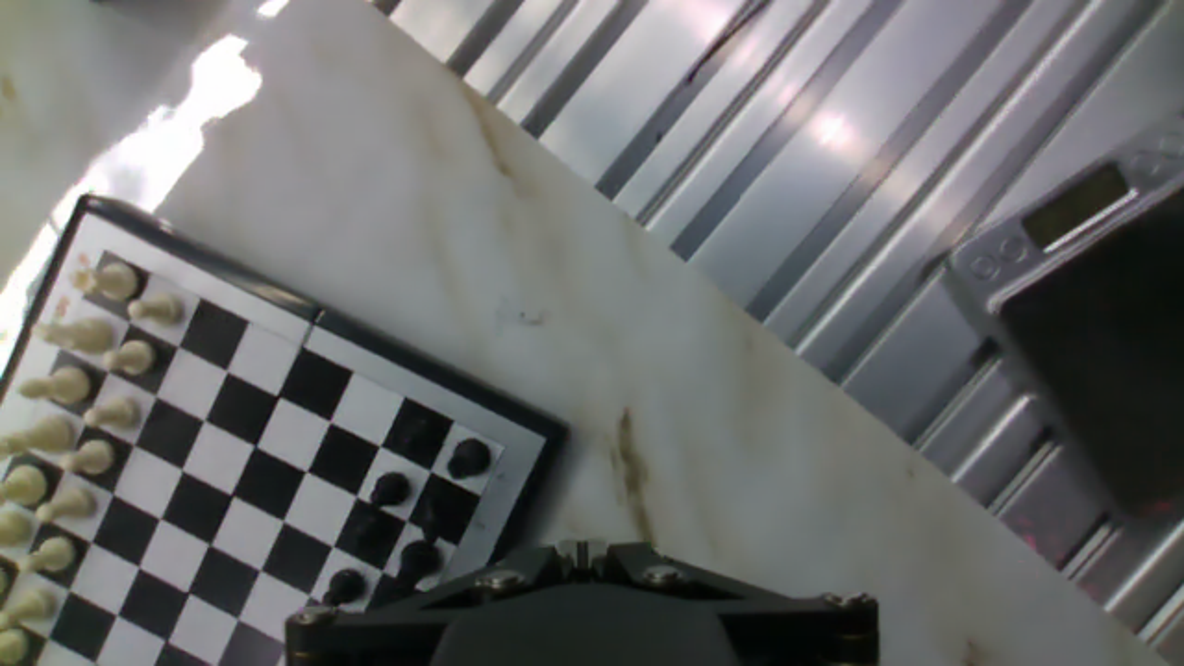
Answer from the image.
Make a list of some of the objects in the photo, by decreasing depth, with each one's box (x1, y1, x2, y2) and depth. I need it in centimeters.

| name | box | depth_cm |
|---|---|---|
| white chess piece | [0, 588, 57, 629] | 34.4 |
| white chess piece | [35, 487, 96, 524] | 34.3 |
| white chess piece | [83, 396, 139, 427] | 34.1 |
| white chess piece | [18, 536, 76, 572] | 34.1 |
| white chess piece | [0, 511, 31, 546] | 34.1 |
| white chess piece | [0, 414, 74, 457] | 34.0 |
| white chess piece | [61, 440, 115, 475] | 33.9 |
| black and white chessboard | [0, 198, 566, 666] | 33.9 |
| white chess piece | [70, 263, 139, 302] | 33.8 |
| white chess piece | [33, 318, 113, 353] | 33.8 |
| white chess piece | [0, 464, 48, 507] | 33.8 |
| white chess piece | [128, 292, 183, 326] | 33.7 |
| white chess piece | [18, 366, 91, 405] | 33.7 |
| white chess piece | [102, 340, 155, 376] | 33.7 |
| black chess piece | [324, 570, 366, 607] | 33.3 |
| black chess piece | [400, 540, 442, 583] | 33.3 |
| black chess piece | [370, 472, 411, 507] | 33.1 |
| black chess piece | [448, 438, 492, 479] | 32.9 |
| gray digital scale | [947, 115, 1184, 514] | 32.5 |

